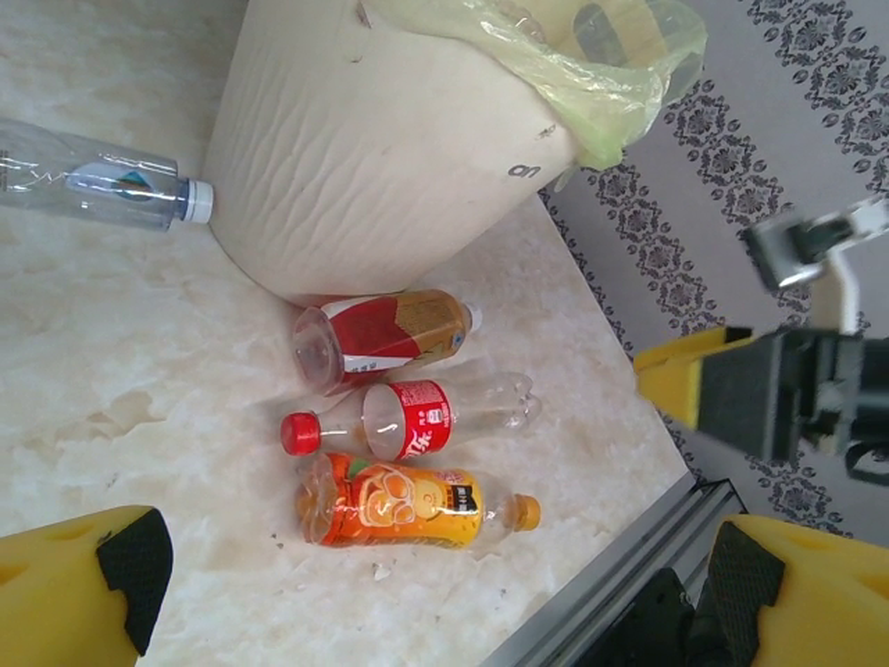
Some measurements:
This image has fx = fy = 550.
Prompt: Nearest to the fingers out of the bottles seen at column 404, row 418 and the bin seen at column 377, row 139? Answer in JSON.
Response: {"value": "bin"}

